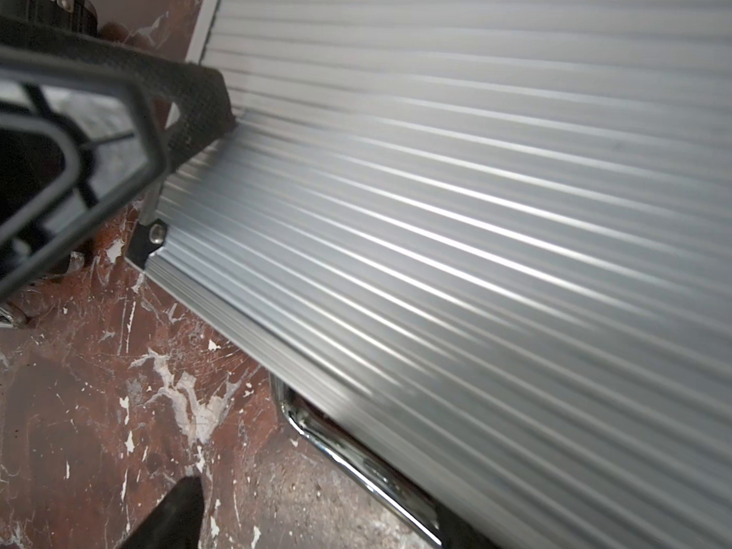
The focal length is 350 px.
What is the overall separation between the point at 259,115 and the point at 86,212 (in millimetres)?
74

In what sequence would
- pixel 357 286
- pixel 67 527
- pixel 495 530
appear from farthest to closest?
pixel 67 527
pixel 357 286
pixel 495 530

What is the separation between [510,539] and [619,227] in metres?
0.060

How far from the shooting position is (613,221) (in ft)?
0.254

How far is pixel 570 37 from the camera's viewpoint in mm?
84

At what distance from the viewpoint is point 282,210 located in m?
0.107

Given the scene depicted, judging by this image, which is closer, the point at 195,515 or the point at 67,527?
the point at 195,515

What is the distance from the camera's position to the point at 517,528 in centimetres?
7.3

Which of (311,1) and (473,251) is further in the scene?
(311,1)

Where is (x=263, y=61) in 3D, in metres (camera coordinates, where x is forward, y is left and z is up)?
(0.120, 0.036, 0.067)

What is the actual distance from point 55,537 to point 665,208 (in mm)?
381

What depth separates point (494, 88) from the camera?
8.9cm

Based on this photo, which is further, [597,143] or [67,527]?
[67,527]

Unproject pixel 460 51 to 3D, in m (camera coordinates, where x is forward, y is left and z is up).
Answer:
(0.093, -0.022, 0.050)

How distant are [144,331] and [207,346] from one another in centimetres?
6.0

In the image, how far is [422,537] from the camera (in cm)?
12.5

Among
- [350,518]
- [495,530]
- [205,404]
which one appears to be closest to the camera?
[495,530]

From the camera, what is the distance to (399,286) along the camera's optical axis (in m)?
0.091

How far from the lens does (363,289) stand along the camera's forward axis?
9.4cm

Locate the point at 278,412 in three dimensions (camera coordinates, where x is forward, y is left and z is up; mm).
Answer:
(161, 42, -61)

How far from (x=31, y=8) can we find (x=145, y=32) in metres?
0.074

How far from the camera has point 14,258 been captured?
54 millimetres

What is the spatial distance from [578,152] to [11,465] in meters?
0.443
